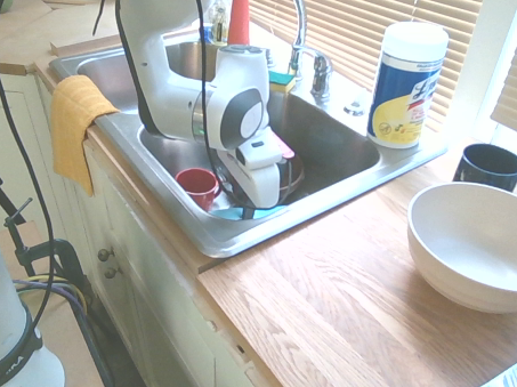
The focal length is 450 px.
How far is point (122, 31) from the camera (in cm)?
58.2
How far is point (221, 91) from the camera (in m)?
0.639
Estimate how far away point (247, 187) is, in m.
0.791
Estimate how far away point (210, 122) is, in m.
0.631
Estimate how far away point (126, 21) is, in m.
0.550
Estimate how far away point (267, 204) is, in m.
0.758
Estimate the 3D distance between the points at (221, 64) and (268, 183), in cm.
20.4
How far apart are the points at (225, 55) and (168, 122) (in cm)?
13.1
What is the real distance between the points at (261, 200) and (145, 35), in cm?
32.3
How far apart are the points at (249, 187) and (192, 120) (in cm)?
19.0
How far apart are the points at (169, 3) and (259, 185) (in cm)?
34.1
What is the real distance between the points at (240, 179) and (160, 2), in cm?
39.7
